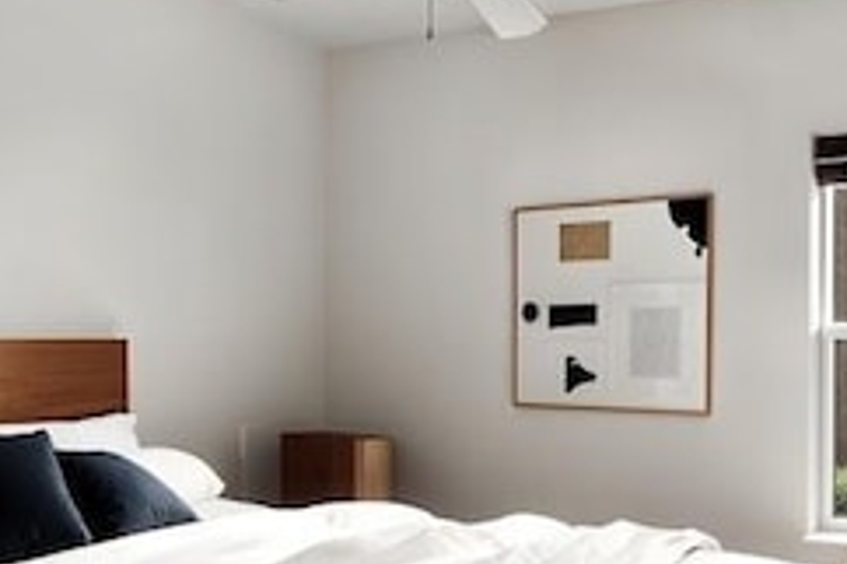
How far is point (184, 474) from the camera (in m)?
3.930
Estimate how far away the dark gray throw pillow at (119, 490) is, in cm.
337.3
